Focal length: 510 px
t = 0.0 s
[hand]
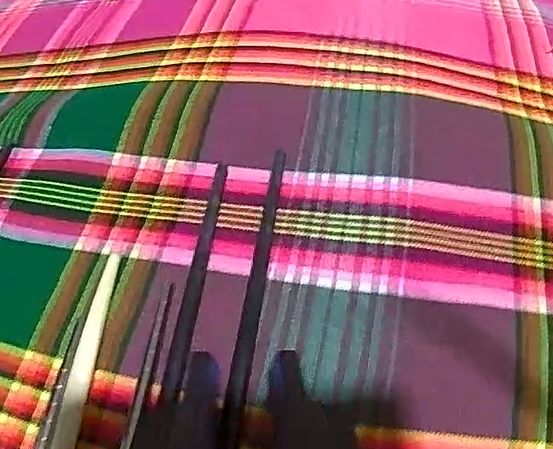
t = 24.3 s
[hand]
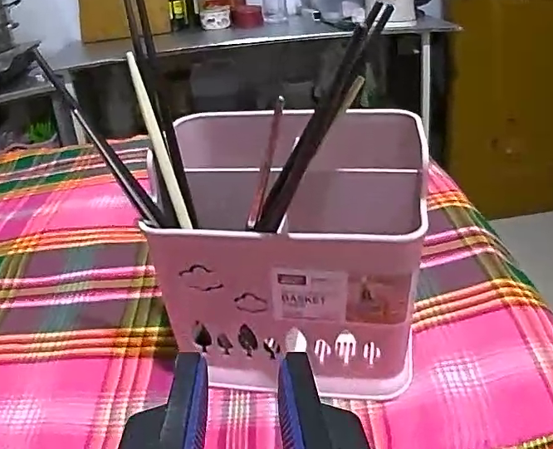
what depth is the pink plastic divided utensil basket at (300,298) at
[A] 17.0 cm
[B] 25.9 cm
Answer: B
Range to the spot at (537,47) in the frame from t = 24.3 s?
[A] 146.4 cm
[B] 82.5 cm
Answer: A
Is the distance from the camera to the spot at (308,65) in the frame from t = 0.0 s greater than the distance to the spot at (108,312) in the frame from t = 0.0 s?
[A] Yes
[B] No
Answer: A
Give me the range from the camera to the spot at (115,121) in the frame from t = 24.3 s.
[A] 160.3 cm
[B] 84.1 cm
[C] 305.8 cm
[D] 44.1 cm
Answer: A
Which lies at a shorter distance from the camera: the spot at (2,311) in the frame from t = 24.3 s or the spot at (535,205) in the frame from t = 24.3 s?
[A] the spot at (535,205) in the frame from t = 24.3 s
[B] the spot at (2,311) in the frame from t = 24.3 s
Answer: B
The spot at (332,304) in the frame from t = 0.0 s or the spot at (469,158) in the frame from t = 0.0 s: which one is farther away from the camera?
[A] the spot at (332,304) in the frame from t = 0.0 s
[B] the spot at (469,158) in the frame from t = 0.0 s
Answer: B
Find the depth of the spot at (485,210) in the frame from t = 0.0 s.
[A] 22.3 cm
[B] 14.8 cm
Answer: B
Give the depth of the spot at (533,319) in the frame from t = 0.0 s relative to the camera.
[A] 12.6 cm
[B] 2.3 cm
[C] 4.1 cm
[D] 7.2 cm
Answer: A
